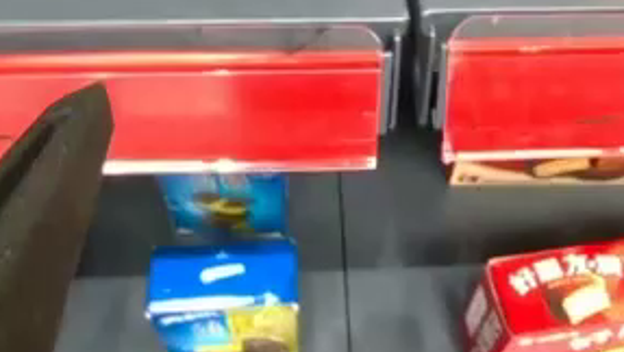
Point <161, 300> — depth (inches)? 17.6 inches
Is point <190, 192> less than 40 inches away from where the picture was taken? yes
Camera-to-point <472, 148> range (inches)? 8.7 inches
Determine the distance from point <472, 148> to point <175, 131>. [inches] 3.6 inches
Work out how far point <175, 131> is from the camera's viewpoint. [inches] 8.6 inches
